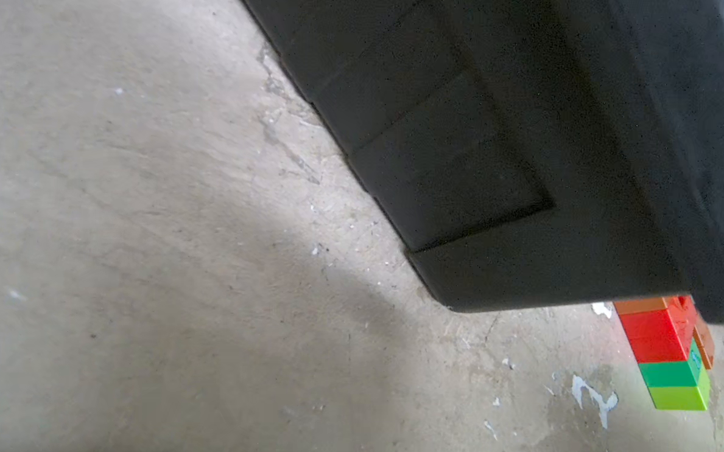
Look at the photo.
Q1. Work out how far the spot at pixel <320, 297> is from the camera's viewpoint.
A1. It's roughly 13.8 cm from the lens.

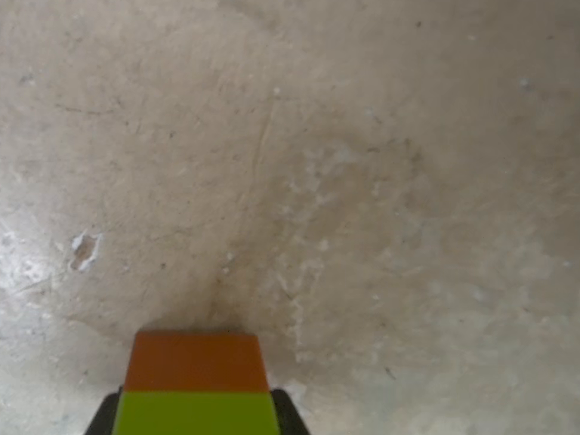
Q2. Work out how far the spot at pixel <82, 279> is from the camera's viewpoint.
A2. It's roughly 9.1 cm from the lens.

